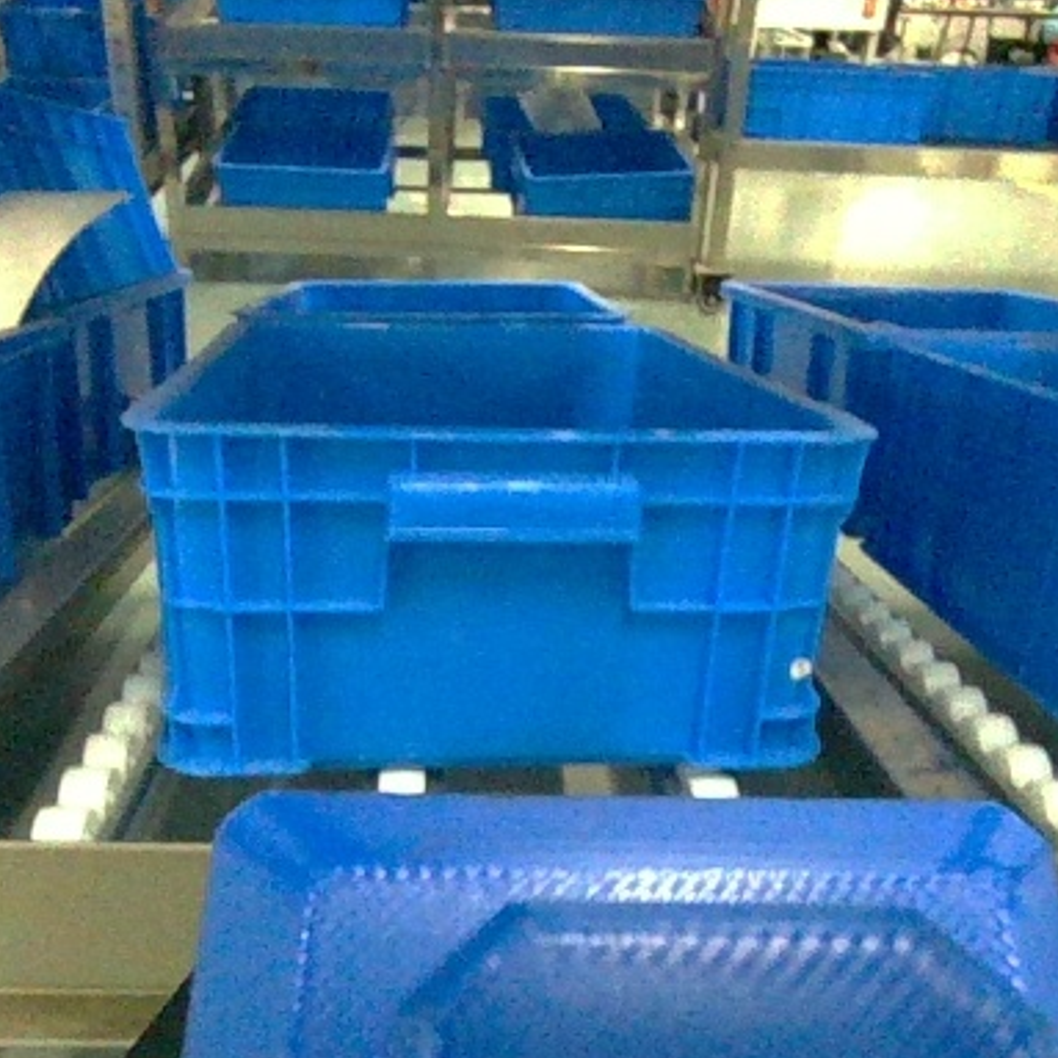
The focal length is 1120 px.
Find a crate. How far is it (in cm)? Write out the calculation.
Position in the image: (495, 545)
Opposite edges: (157, 532), (842, 524)
Size in the image = √((842 − 157)² + (532 − 524)²) = 685 px
Real size ≈ 29.1 cm
Distance = focal length × real size ÷ size in the image = 1120 × 29.1 ÷ 685 = 47.6 cm
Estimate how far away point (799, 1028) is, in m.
0.08
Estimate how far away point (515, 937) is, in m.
0.08
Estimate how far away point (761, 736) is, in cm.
52.1
